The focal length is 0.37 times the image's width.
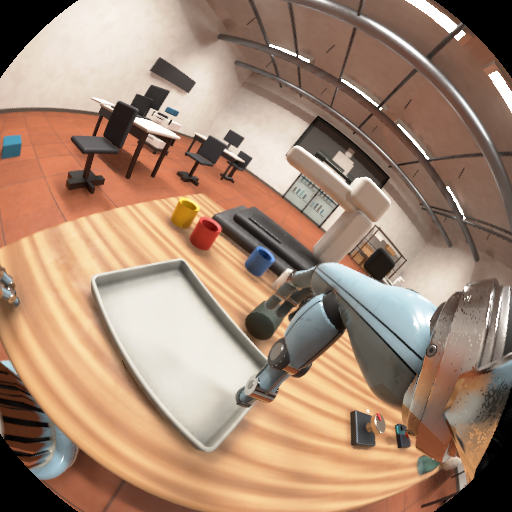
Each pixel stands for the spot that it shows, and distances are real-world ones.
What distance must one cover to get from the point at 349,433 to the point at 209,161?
3.702 meters

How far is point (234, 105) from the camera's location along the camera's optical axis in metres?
8.388

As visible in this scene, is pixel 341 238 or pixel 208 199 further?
pixel 208 199

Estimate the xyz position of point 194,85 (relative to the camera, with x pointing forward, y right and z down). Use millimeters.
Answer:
(5572, -2726, -7557)

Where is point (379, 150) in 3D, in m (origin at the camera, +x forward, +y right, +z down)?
(5.909, 5.264, -4.497)

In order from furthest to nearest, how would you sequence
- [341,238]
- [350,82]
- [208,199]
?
[350,82] > [208,199] > [341,238]

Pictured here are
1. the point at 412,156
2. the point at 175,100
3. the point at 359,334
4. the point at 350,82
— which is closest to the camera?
the point at 359,334

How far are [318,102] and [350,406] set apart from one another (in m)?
9.168

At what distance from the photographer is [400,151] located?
5.509m

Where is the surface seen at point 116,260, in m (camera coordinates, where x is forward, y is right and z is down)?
(0.314, -0.288, 0.009)

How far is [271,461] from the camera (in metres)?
0.178

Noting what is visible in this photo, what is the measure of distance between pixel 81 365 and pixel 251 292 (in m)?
0.449

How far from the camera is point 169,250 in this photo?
445mm

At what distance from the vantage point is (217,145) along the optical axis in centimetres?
291.9

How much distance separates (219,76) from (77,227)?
1055.2 centimetres

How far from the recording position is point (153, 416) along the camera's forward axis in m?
0.163

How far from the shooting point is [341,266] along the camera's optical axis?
124mm

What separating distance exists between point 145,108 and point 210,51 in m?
6.772

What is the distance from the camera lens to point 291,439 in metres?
0.231

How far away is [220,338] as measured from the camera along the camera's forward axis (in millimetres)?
342

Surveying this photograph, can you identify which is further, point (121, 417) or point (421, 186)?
point (421, 186)

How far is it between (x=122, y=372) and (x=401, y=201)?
471.25 inches
